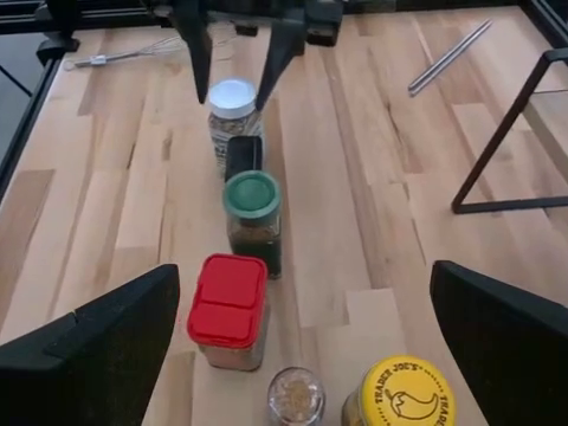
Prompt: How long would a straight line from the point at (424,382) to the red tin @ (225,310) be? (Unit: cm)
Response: 12.9 centimeters

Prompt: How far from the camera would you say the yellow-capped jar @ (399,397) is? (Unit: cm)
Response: 20.5 centimeters

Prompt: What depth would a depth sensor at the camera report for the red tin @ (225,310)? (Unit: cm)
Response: 26.0 centimeters

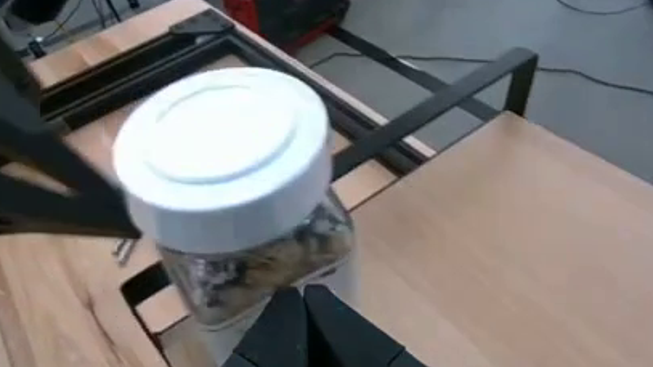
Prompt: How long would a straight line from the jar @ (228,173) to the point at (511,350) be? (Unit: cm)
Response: 13.2 centimeters

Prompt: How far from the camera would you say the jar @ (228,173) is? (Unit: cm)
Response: 9.6 centimeters

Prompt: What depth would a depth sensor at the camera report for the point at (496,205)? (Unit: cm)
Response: 23.0 centimeters

